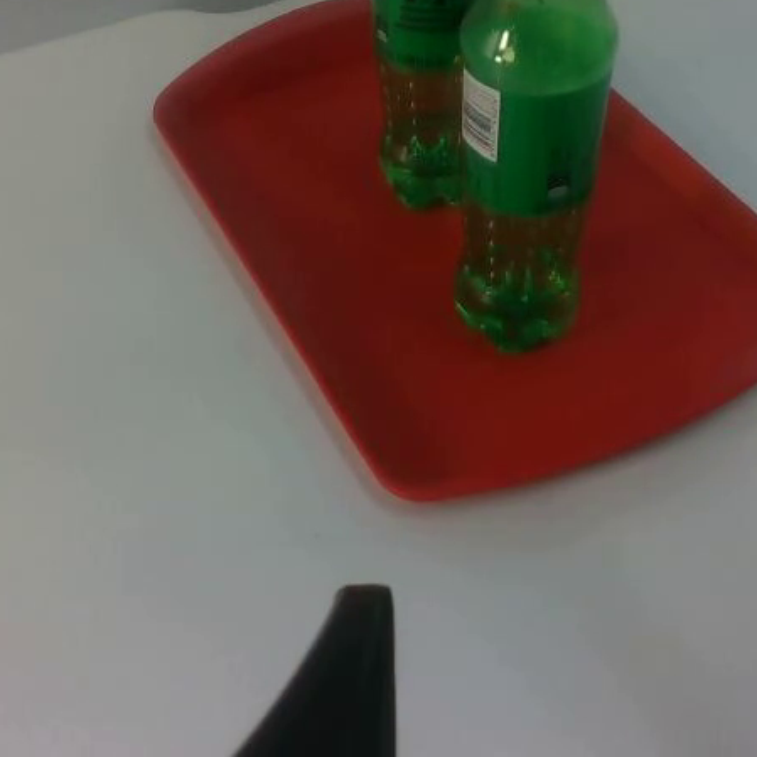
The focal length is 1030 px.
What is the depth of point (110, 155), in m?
0.63
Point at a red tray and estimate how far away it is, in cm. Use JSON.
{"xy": [698, 302], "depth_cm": 53.3}
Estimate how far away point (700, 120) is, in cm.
63.6
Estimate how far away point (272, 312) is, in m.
0.54
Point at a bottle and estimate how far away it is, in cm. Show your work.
Position in the image: (538, 31)
Opposite edges: (463, 147), (597, 150)
Apparent size = sqrt((597 - 463)^2 + (150 - 147)^2) = 134 px
Physical size ≈ 5.5 cm
Depth = focal length * physical size / apparent size = 1030 * 5.5 / 134 = 42.3 cm
